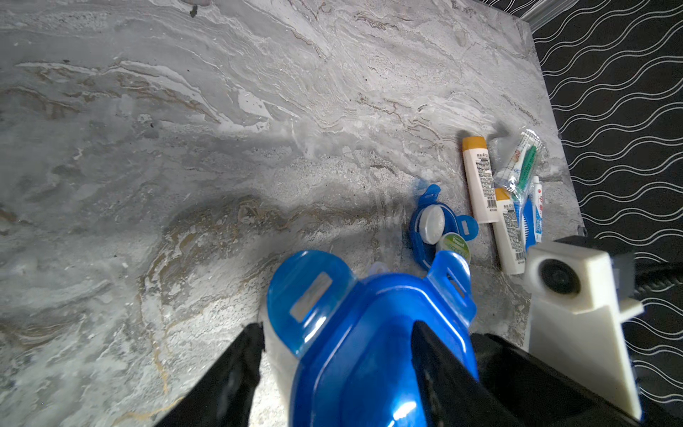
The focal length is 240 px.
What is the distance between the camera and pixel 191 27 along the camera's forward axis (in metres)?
0.206

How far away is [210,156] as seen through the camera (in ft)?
0.651

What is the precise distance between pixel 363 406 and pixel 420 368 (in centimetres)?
2.9

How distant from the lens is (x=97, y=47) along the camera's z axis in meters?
0.175

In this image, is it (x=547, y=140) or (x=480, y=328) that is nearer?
(x=480, y=328)

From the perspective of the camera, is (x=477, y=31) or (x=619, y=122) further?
(x=619, y=122)

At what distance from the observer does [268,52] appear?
0.233 metres

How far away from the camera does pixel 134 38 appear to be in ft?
0.612

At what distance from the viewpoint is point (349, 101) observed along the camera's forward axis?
0.267 m

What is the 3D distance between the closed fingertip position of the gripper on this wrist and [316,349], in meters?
0.010

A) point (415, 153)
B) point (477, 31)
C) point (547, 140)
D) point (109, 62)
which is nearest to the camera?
point (109, 62)

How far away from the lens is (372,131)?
0.275m

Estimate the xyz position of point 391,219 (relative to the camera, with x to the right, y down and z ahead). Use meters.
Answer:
(0.062, 0.018, 0.269)

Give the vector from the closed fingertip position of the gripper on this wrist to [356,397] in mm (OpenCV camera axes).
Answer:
(8, 23, 0)

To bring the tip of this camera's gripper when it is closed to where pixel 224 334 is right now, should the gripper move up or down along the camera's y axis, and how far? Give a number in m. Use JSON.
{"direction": "down", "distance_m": 0.046}

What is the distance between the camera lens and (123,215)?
16.9cm

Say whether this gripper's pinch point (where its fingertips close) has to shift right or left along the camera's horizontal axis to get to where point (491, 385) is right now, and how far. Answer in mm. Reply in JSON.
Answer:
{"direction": "right", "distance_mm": 109}

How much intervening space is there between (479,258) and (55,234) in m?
0.416

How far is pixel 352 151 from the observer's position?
25.9 centimetres

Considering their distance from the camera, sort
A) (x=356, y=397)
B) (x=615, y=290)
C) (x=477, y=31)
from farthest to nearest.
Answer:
(x=477, y=31)
(x=615, y=290)
(x=356, y=397)

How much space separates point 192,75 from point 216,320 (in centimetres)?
18.8

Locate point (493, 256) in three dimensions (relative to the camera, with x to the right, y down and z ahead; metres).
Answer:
(0.222, 0.072, 0.337)

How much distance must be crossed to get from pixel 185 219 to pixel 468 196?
33.6cm

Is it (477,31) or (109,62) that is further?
(477,31)

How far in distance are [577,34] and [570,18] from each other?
0.039 m

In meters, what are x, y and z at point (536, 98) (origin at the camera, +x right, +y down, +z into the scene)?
(0.386, -0.187, 0.458)

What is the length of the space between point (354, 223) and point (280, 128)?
4.52 inches
